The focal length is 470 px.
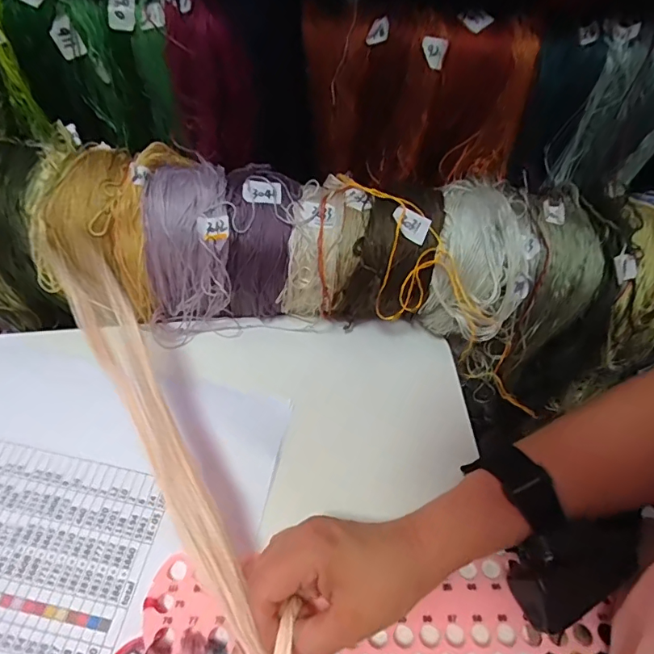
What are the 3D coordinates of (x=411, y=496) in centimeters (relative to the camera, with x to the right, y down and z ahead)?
(6.2, 12.4, 34.7)

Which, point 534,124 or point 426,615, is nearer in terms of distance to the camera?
point 426,615

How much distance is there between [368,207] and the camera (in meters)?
0.347

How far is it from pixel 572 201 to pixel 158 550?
1.279 ft

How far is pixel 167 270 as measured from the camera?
364 mm

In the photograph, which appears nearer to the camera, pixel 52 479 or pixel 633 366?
pixel 52 479

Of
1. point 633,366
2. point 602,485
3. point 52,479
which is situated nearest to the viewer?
point 602,485

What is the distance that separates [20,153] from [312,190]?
0.219 metres

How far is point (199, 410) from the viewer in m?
0.365

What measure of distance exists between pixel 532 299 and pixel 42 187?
367 mm

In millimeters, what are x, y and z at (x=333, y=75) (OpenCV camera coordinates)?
(5, -216, 407)

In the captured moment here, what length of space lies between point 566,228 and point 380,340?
0.541ft

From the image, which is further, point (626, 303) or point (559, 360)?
point (559, 360)

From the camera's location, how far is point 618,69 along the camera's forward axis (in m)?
0.388

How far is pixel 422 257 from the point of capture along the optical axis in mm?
342

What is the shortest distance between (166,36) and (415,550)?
0.433m

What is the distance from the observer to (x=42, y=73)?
430 millimetres

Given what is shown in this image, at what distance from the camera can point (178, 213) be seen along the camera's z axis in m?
0.346

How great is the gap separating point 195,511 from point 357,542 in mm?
96

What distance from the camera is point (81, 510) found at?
1.065 feet

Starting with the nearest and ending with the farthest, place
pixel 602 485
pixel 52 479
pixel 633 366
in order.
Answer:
pixel 602 485 < pixel 52 479 < pixel 633 366

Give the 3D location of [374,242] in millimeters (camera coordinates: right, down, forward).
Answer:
(34, -61, 343)

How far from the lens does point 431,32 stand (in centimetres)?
37.8
